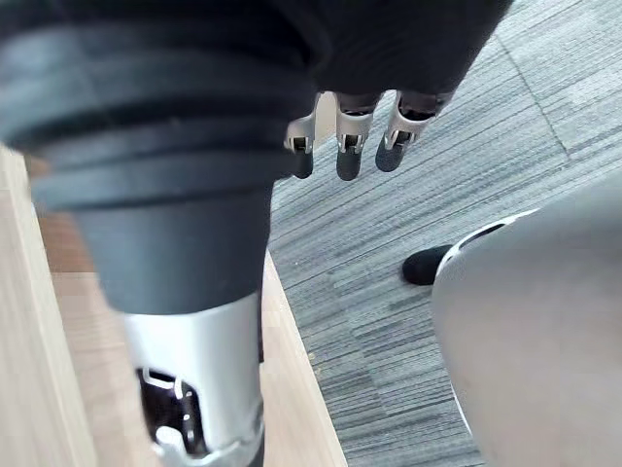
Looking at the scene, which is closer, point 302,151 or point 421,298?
point 302,151

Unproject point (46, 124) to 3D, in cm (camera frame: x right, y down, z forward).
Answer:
(-3.6, -1.7, 4.0)

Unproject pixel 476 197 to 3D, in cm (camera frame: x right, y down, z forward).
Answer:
(32.4, -9.2, 53.9)

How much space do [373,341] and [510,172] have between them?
1.349ft

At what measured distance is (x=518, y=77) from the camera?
1.707 feet

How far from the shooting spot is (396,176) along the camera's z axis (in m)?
0.598

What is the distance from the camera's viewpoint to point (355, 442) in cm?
60.1

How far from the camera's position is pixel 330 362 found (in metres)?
0.632

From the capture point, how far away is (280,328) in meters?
0.643

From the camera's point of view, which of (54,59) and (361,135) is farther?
(361,135)

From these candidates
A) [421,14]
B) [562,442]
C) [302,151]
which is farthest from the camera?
[302,151]

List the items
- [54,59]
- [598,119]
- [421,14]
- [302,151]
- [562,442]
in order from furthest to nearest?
[598,119], [302,151], [562,442], [421,14], [54,59]

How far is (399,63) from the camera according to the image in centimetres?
7.1

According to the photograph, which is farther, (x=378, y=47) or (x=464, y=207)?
(x=464, y=207)

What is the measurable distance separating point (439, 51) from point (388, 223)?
550 mm

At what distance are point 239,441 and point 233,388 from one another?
0.036 feet

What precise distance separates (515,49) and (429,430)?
73.5 cm

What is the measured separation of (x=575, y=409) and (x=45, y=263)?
0.370m

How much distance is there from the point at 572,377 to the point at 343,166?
177 millimetres

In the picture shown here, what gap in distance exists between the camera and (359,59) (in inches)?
2.63

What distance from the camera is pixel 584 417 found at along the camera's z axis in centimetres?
10.2

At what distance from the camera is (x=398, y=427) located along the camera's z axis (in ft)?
1.873

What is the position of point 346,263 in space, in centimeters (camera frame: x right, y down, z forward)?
(9.4, 3.7, 63.2)
